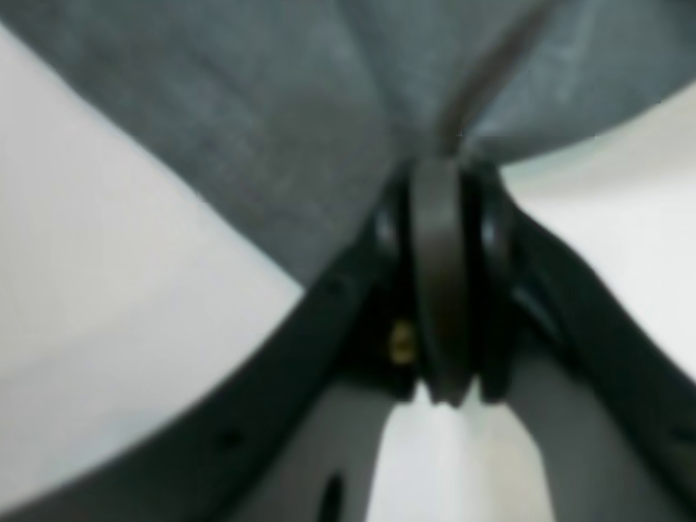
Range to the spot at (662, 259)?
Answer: 11 centimeters.
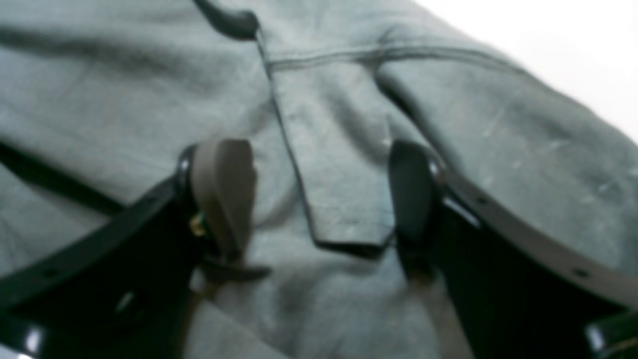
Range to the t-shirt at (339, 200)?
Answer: 10 centimeters.
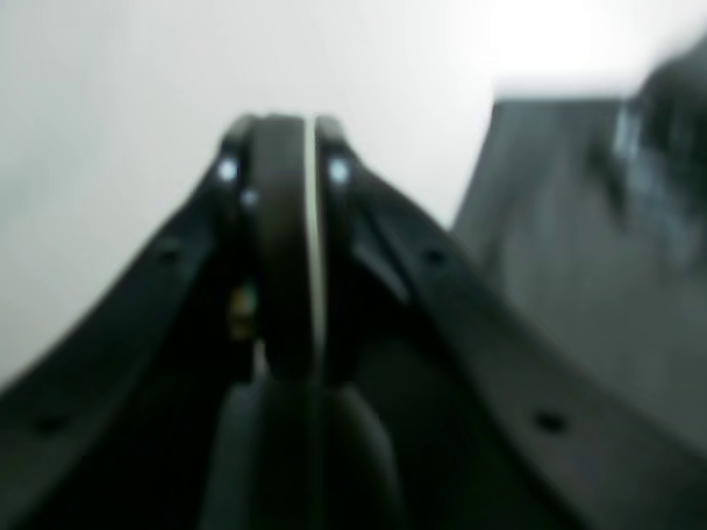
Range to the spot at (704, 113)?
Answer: 19 centimeters.
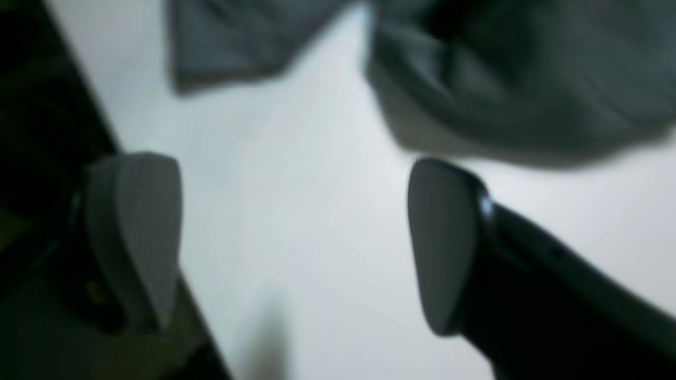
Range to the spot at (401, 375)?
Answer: 17 centimeters.
